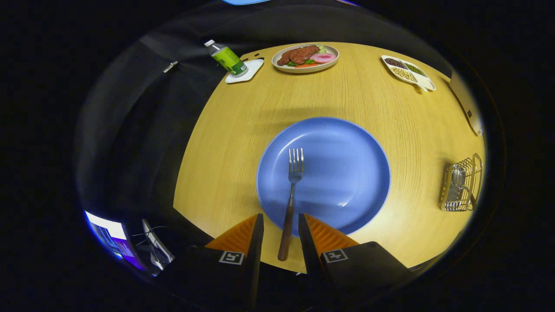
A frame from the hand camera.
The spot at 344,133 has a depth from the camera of 214 mm.
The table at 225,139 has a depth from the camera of 336 mm.
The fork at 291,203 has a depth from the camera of 204 mm.
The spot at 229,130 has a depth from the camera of 340 mm.
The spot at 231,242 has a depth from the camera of 86 mm.
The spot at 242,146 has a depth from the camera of 307 mm.
